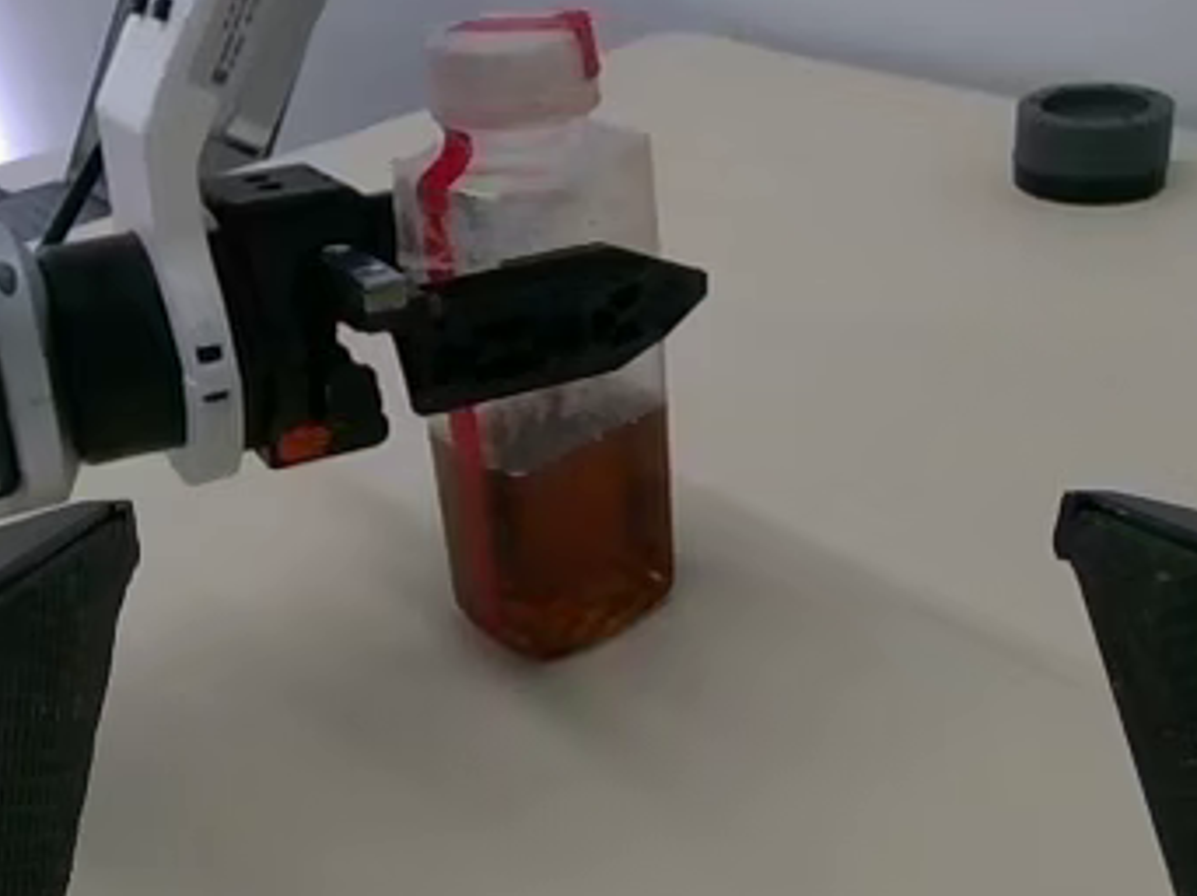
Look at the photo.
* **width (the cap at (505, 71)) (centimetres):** 2.4
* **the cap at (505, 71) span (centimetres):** 3.8
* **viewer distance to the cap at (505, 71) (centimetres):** 30.1
